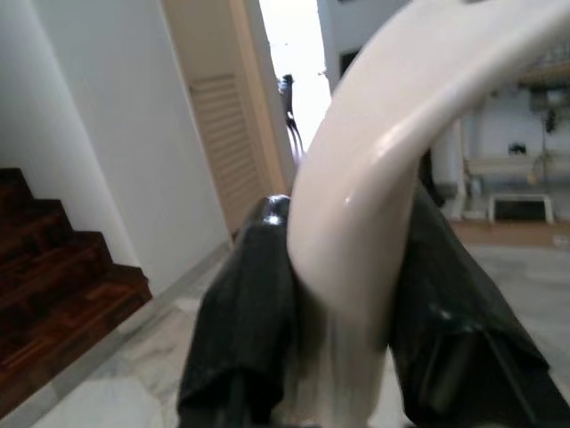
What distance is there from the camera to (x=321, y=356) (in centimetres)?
7.2

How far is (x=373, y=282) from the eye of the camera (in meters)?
0.06

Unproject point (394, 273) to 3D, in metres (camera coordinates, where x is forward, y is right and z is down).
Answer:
(0.062, 0.019, 0.011)

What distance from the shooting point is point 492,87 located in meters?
0.07

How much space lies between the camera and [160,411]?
959 millimetres

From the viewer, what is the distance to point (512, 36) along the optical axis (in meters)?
0.07

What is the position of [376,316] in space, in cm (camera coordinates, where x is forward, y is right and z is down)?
(6.5, 1.7, 2.0)

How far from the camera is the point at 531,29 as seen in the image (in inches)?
2.59

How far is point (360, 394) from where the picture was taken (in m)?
0.08

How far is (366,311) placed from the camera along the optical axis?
0.209 ft

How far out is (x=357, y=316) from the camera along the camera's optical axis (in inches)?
2.53

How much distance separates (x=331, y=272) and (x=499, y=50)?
0.177 feet

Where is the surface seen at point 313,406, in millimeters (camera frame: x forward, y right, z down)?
(82, 7, 45)
